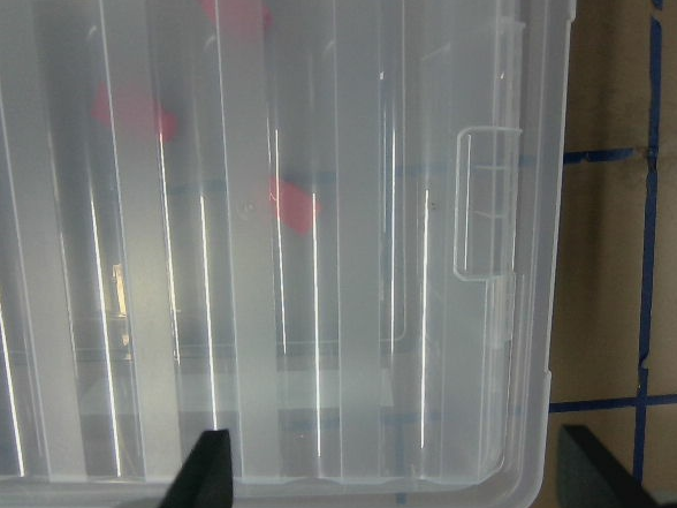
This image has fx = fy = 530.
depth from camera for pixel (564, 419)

Roughly 51 centimeters from the viewpoint.

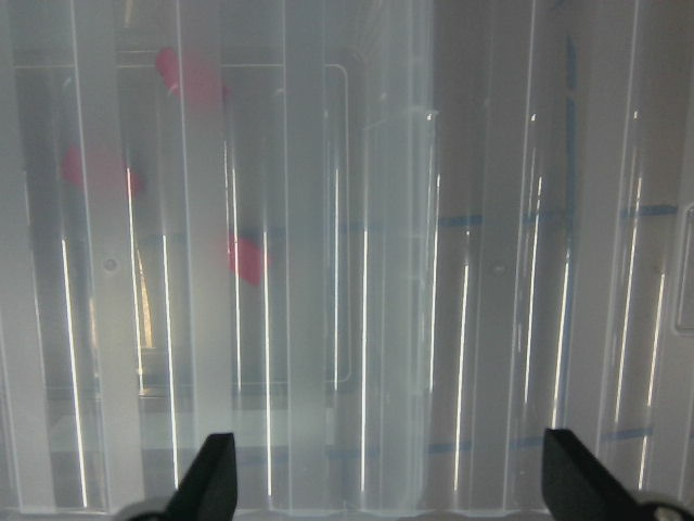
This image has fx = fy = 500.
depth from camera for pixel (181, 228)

Roughly 30 centimeters from the viewpoint.

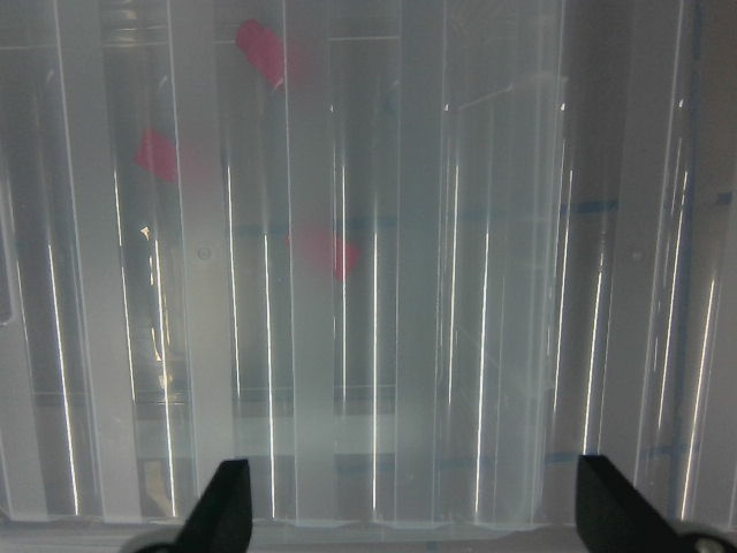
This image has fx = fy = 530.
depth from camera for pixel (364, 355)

Roughly 31 centimeters from the viewpoint.

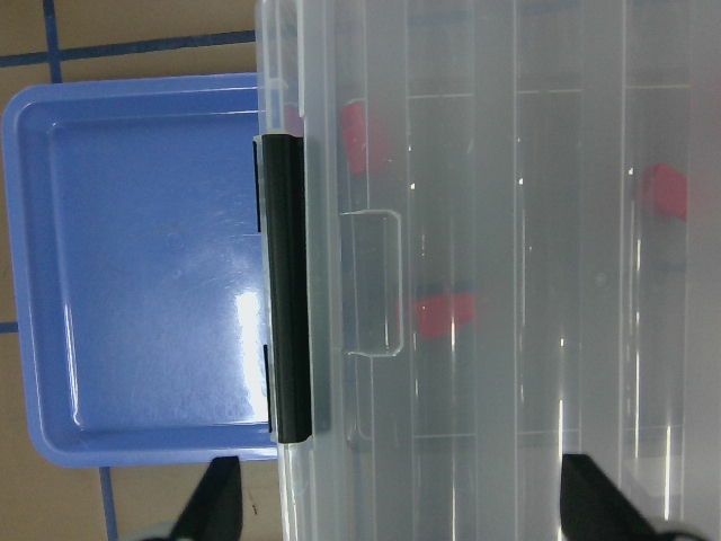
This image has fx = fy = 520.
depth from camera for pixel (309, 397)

Roughly 31 centimeters from the viewpoint.

